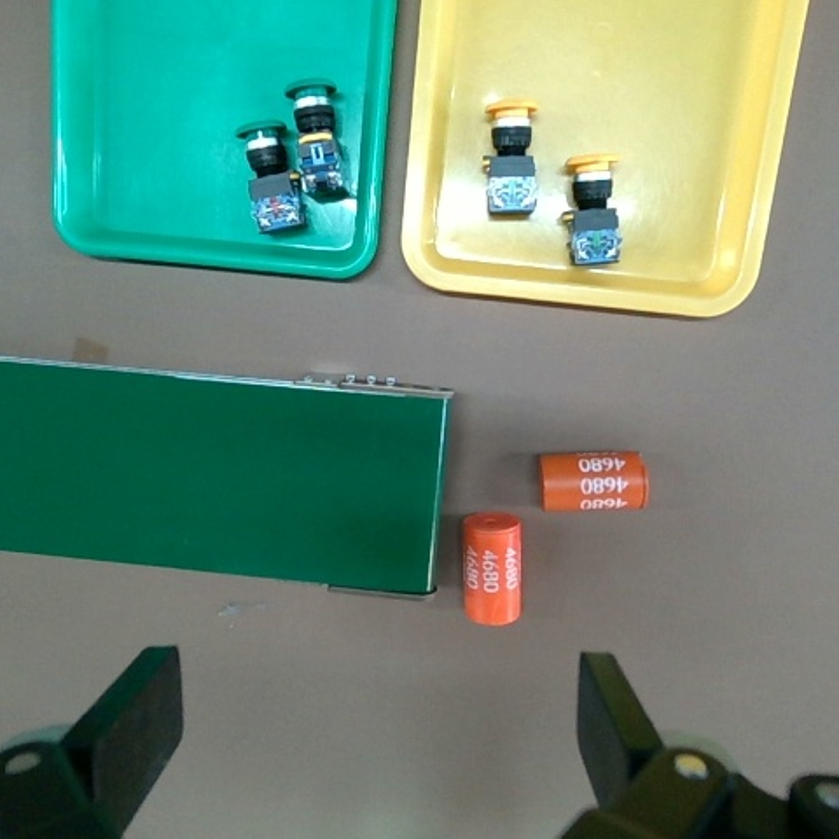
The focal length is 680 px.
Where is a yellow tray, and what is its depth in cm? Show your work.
Location: (677, 86)
Opposite edges: (411, 130), (778, 161)
Size in pixels = sqrt((778 - 411)^2 + (161 - 130)^2) = 368 px
True size ≈ 26.6 cm
Distance = focal length * true size / size in pixels = 680 * 26.6 / 368 = 49.2 cm
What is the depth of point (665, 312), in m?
0.509
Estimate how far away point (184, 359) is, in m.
0.560
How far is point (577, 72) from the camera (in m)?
0.502
